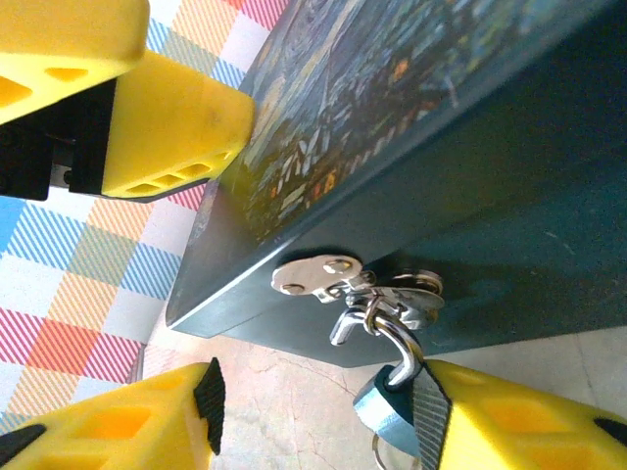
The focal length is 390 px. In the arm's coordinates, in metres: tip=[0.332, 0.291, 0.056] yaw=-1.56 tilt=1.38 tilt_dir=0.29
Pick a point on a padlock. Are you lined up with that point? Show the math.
Padlock: pixel (380, 411)
Spot straight below the gripper: (362, 395)
Error right in the image ≈ 0.004 m
Error up in the image ≈ -0.006 m
Image right, in the arm's axes = (cos(yaw), sin(yaw)) = (cos(-1.56), sin(-1.56)) = (0.011, -1.000)
Image up, in the arm's axes = (-sin(yaw), cos(yaw)) = (1.000, 0.011)
Move = error right * image right + error up * image up = 0.004 * (0.011, -1.000) + (-0.006) * (1.000, 0.011) = (-0.006, -0.004) m
Target = tip + move = (0.332, 0.291) + (-0.006, -0.004) = (0.326, 0.287) m
Distance to move = sqrt((-0.006)^2 + (-0.004)^2) = 0.007 m
Lined up (within 0.02 m)? 0.007 < 0.02, so yes
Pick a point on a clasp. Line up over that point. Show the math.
Clasp: pixel (318, 274)
Spot straight below the gripper: (362, 395)
Error right in the image ≈ 0.027 m, after correcting for the viewing angle (in raw pixels, the point is left of the landing spot)
Error up in the image ≈ 0.007 m
Image right, in the arm's axes = (cos(yaw), sin(yaw)) = (cos(-1.56), sin(-1.56)) = (0.011, -1.000)
Image up, in the arm's axes = (-sin(yaw), cos(yaw)) = (1.000, 0.011)
Move = error right * image right + error up * image up = 0.027 * (0.011, -1.000) + 0.007 * (1.000, 0.011) = (0.007, -0.027) m
Target = tip + move = (0.332, 0.291) + (0.007, -0.027) = (0.339, 0.264) m
Distance to move = sqrt(0.007^2 + (-0.027)^2) = 0.028 m
Lined up before the move (within 0.02 m)? 0.028 >= 0.02, so no
